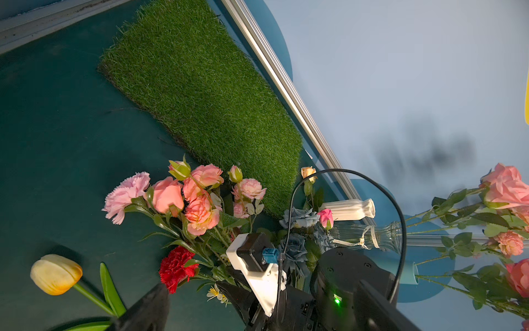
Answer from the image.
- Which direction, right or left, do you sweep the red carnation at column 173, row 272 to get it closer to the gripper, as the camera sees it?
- Right.
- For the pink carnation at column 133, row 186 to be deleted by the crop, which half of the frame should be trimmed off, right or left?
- Left.
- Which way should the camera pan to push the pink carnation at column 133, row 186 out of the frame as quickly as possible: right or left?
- Right.
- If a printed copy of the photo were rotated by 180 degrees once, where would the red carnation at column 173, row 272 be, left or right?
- Right.
